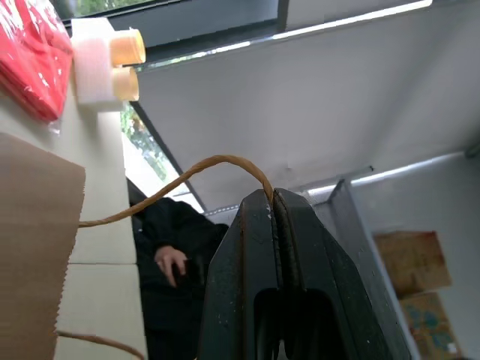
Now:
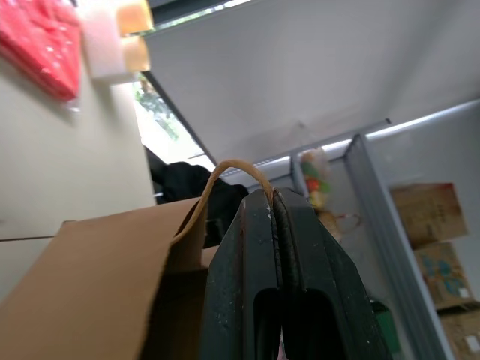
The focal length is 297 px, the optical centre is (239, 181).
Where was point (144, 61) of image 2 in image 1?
[134, 92]
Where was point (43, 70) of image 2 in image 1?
[26, 88]
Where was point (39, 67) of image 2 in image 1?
[22, 85]
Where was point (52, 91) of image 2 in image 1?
[33, 111]
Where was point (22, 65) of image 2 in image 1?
[3, 81]
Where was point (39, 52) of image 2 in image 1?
[24, 71]
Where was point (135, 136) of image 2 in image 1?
[118, 166]
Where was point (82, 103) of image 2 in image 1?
[65, 127]
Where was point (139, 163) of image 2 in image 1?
[120, 194]
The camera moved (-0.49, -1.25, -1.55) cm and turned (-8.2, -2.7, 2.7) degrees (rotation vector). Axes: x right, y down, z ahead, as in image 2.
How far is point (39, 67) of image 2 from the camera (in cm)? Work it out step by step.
Same point in image 1: (22, 85)
Lens distortion: too large to triangulate
Depth: about 35.0 cm
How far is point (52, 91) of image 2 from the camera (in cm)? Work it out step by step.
Same point in image 1: (33, 111)
Lens distortion: small
Without the rotation = (33, 111) rotated by (8.2, 2.7, -2.7) degrees = (41, 77)
Shift in y = 77 - 91 = -14 px
Pixels from centre = 77 - 181 = -104 px
Depth = (focal length * move down - pixels from centre * move ahead) / shift = (297 * (-1.25) - (-104) * (-1.55)) / (-14) = (-371.25 - 161.2) / (-14) = -532.45 / (-14) = 38.0 cm
